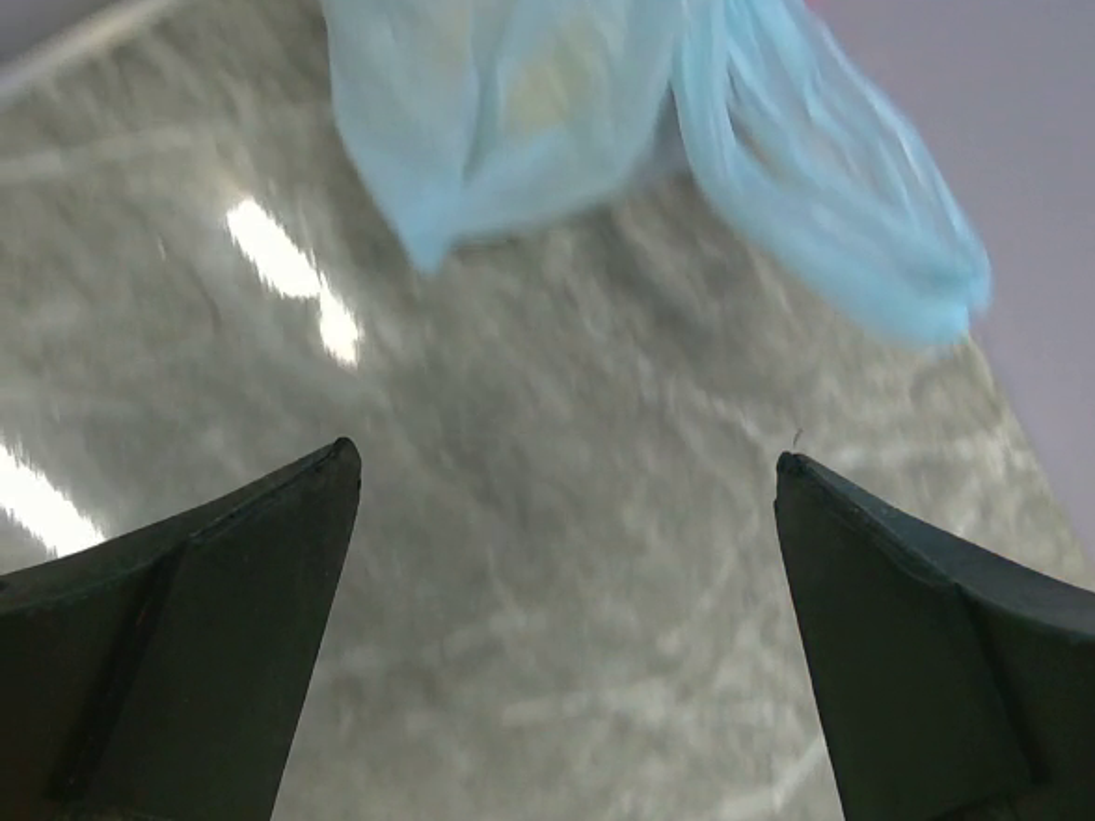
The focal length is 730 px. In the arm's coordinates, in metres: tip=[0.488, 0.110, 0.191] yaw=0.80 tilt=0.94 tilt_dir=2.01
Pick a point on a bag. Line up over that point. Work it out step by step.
Bag: pixel (511, 62)
Where the gripper would land: (403, 409)
Gap right in the picture ≈ 0.005 m
Gap up in the picture ≈ 0.102 m
Picture right, in the arm's axes = (cos(yaw), sin(yaw)) = (cos(0.80), sin(0.80)) = (0.697, 0.717)
Picture up, in the arm's axes = (-sin(yaw), cos(yaw)) = (-0.717, 0.697)
Move = gap right × picture right + gap up × picture up = 0.005 × (0.697, 0.717) + 0.102 × (-0.717, 0.697) = (-0.070, 0.075) m
New position = tip + move = (0.488, 0.110) + (-0.070, 0.075) = (0.418, 0.185) m
Distance to move = √((-0.070)² + 0.075²) = 0.103 m
Lined up to begin with (within 0.02 m)? 0.103 ≥ 0.02, so no
